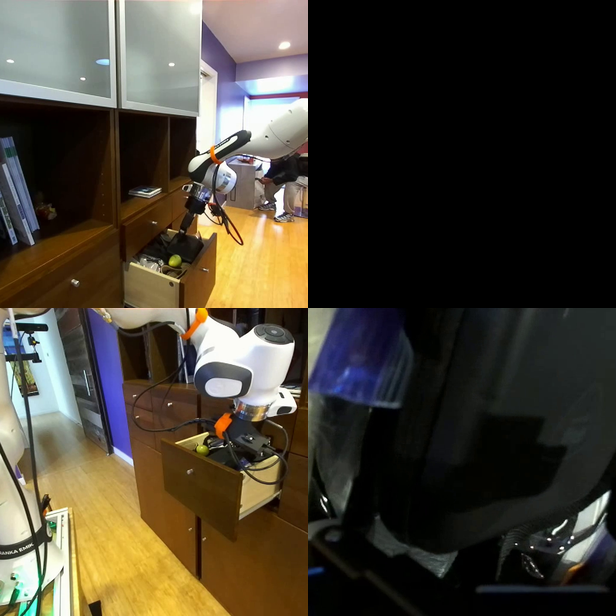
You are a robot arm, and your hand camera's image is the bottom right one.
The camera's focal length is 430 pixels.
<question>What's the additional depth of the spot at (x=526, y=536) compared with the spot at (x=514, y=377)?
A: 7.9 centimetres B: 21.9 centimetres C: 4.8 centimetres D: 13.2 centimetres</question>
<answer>D</answer>
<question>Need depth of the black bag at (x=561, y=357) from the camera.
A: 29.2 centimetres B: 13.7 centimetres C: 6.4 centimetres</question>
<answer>B</answer>
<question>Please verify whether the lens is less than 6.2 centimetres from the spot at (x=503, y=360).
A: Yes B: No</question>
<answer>B</answer>
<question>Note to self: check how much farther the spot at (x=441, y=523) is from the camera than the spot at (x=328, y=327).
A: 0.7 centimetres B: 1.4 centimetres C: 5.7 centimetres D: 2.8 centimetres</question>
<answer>C</answer>
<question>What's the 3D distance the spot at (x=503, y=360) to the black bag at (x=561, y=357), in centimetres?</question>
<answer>2.2 centimetres.</answer>
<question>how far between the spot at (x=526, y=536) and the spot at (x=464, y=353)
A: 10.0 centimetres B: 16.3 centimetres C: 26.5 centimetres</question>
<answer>B</answer>
